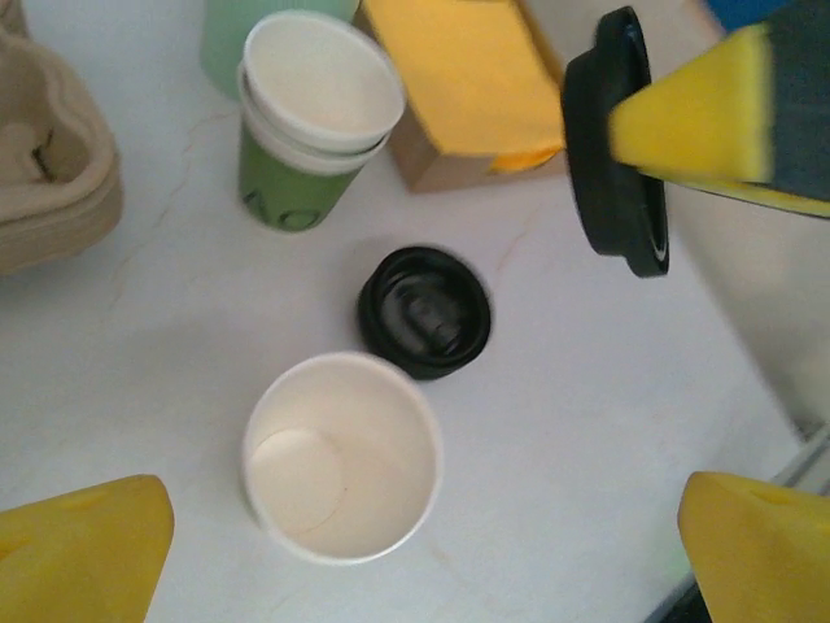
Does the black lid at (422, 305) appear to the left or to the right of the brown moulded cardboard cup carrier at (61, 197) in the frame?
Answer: right
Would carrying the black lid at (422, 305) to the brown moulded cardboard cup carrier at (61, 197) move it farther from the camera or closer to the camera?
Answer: closer
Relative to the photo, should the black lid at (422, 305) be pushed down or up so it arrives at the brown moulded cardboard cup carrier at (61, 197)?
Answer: up
